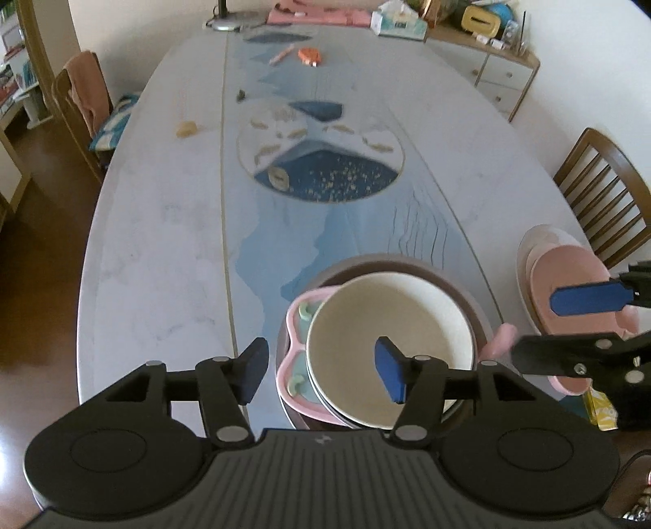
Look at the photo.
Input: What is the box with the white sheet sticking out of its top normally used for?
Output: It holds tissues for wiping hands, faces or small spills.
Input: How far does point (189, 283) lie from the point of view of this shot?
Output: 29.9 centimeters.
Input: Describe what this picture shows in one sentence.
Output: Black robot grippers with blue tips reach over a pale oval table holding stacked bowls and pink dishes, with wooden chairs and a small cabinet around it.
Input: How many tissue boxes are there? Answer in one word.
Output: One
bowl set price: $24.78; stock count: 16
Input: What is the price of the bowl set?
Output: The bowl set costs $24.78.
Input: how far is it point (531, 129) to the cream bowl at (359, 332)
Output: 141.4 centimeters.
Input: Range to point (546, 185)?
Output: 44.3 centimeters.
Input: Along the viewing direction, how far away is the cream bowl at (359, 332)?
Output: 21.3 centimeters.
